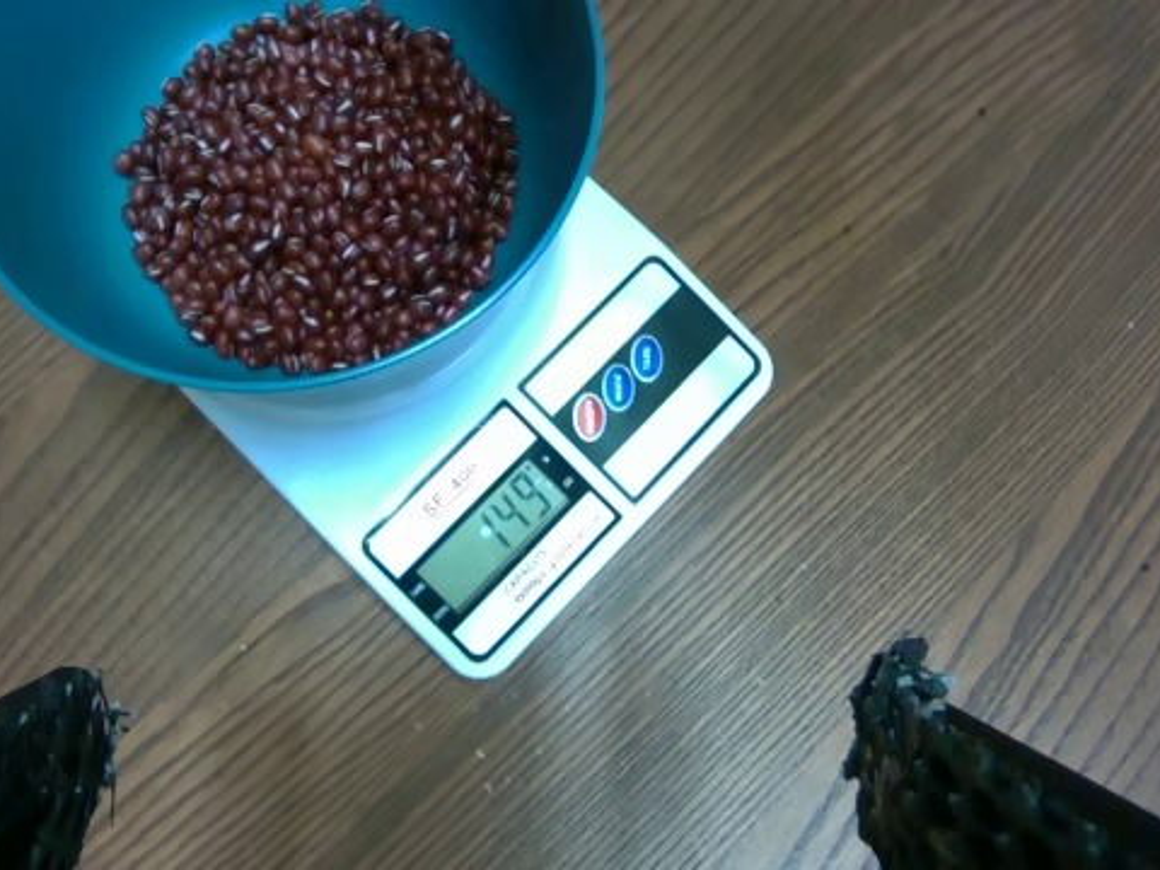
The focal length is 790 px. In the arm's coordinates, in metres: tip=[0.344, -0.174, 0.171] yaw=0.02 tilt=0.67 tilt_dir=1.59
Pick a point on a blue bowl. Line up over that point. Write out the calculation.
Blue bowl: at (49, 68)
Spot straight below the gripper: (486, 646)
Error right in the picture ≈ -0.127 m
Error up in the picture ≈ 0.164 m
Picture right, in the arm's axes = (cos(yaw), sin(yaw)) = (cos(0.02), sin(0.02)) = (1.000, 0.020)
Picture up, in the arm's axes = (-sin(yaw), cos(yaw)) = (-0.020, 1.000)
Move = error right × picture right + error up × picture up = -0.127 × (1.000, 0.020) + 0.164 × (-0.020, 1.000) = (-0.130, 0.161) m
Target = tip + move = (0.344, -0.174) + (-0.130, 0.161) = (0.214, -0.013) m
Length of the move = √((-0.130)² + 0.161²) = 0.207 m
Lined up before moving (within 0.02 m)? 0.207 ≥ 0.02, so no
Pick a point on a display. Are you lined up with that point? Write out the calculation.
Display: at (513, 515)
Spot straight below the gripper: (486, 646)
Error right in the picture ≈ 0.009 m
Error up in the picture ≈ 0.042 m
Picture right, in the arm's axes = (cos(yaw), sin(yaw)) = (cos(0.02), sin(0.02)) = (1.000, 0.020)
Picture up, in the arm's axes = (-sin(yaw), cos(yaw)) = (-0.020, 1.000)
Move = error right × picture right + error up × picture up = 0.009 × (1.000, 0.020) + 0.042 × (-0.020, 1.000) = (0.008, 0.042) m
Target = tip + move = (0.344, -0.174) + (0.008, 0.042) = (0.352, -0.132) m
Length of the move = √(0.008² + 0.042²) = 0.043 m
Lined up (within 0.02 m)? 0.043 ≥ 0.02, so no
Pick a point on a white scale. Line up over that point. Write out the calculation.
White scale: at (474, 467)
Spot straight below the gripper: (486, 646)
Error right in the picture ≈ -0.004 m
Error up in the picture ≈ 0.057 m
Picture right, in the arm's axes = (cos(yaw), sin(yaw)) = (cos(0.02), sin(0.02)) = (1.000, 0.020)
Picture up, in the arm's axes = (-sin(yaw), cos(yaw)) = (-0.020, 1.000)
Move = error right × picture right + error up × picture up = -0.004 × (1.000, 0.020) + 0.057 × (-0.020, 1.000) = (-0.005, 0.057) m
Target = tip + move = (0.344, -0.174) + (-0.005, 0.057) = (0.339, -0.117) m
Length of the move = √((-0.005)² + 0.057²) = 0.057 m
Lined up before moving (within 0.02 m)? 0.057 ≥ 0.02, so no
